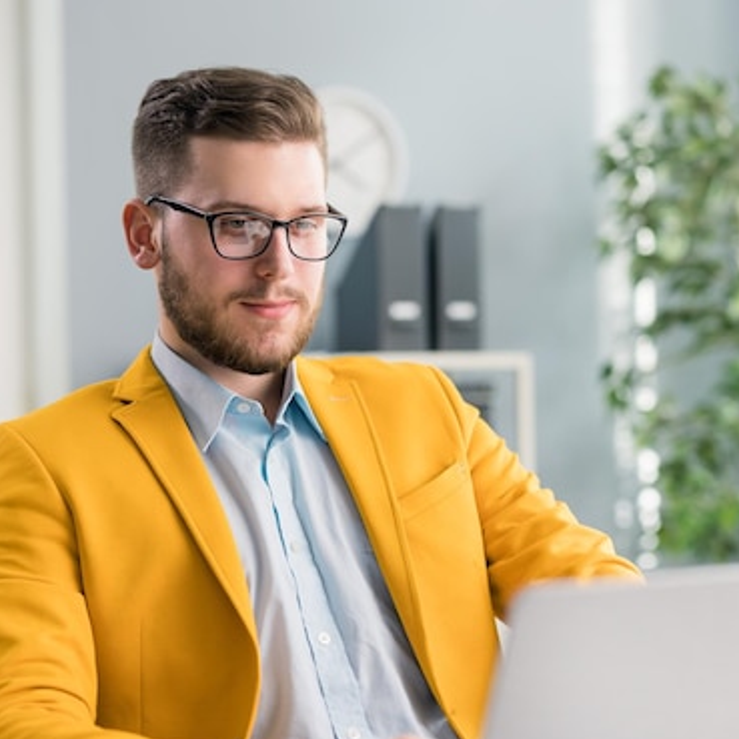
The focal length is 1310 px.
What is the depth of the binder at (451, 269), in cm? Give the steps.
Opposite edges: (454, 207), (454, 350)
Real size ≈ 30.9 cm
Apparent size = 350 - 207 = 143 px
Distance = focal length * real size / apparent size = 1310 * 30.9 / 143 = 283.1 cm
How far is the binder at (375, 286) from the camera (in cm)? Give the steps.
Opposite edges: (383, 205), (383, 350)
Real size ≈ 30.8 cm
Apparent size = 350 - 205 = 145 px
Distance = focal length * real size / apparent size = 1310 * 30.8 / 145 = 278.3 cm
